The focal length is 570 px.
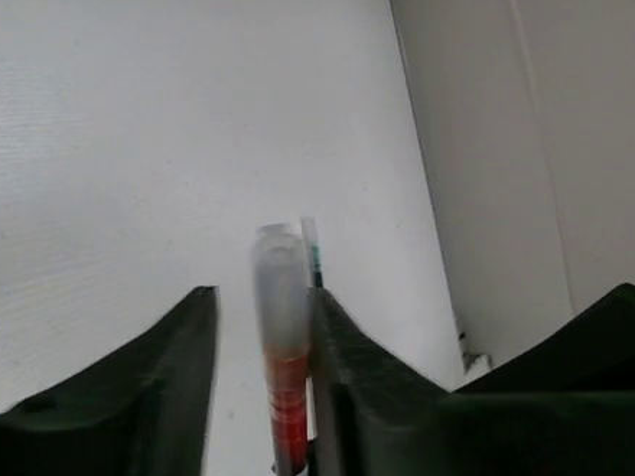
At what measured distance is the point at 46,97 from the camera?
0.353 meters

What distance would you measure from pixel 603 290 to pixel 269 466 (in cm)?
56.6

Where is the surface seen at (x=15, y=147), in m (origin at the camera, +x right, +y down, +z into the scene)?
(-0.184, -0.055, 0.331)

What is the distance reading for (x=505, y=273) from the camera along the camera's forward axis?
2.888 feet

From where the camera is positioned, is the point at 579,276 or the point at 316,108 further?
the point at 579,276

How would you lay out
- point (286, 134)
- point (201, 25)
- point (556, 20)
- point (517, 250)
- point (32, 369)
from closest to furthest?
point (32, 369), point (201, 25), point (286, 134), point (556, 20), point (517, 250)

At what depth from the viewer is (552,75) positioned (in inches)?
31.30

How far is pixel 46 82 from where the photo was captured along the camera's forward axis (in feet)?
1.161

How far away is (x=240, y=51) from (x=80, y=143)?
0.672 feet

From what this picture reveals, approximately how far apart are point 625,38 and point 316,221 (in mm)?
488

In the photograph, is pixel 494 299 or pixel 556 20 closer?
pixel 556 20

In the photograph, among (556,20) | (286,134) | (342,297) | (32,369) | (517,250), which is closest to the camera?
(32,369)

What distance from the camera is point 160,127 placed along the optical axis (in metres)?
0.429

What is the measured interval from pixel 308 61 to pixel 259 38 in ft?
0.269

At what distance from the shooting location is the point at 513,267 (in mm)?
873

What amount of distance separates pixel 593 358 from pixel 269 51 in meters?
0.459

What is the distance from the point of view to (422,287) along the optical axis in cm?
76.7

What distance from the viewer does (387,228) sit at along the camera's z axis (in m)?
0.711

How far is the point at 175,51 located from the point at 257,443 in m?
0.332

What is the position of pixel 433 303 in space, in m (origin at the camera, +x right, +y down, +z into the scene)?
(0.159, 0.090, 0.791)

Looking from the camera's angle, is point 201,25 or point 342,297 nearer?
point 201,25

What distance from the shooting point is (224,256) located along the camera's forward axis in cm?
46.9

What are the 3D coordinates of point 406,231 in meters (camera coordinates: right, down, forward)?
(0.115, -0.009, 0.752)
